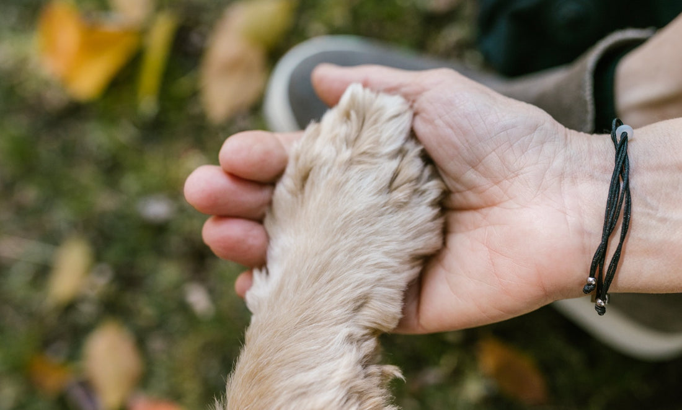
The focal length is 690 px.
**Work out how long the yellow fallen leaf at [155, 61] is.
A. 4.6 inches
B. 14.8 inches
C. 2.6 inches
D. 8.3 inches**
C. 2.6 inches

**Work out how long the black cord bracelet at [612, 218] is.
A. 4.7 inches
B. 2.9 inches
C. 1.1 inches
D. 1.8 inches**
B. 2.9 inches

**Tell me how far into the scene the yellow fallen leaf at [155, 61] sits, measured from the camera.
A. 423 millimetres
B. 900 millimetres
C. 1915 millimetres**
A. 423 millimetres

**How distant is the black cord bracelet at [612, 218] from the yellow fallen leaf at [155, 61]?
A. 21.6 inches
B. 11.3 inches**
B. 11.3 inches

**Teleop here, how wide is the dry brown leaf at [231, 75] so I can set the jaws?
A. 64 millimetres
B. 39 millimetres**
B. 39 millimetres

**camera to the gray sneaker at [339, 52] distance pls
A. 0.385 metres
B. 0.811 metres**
A. 0.385 metres

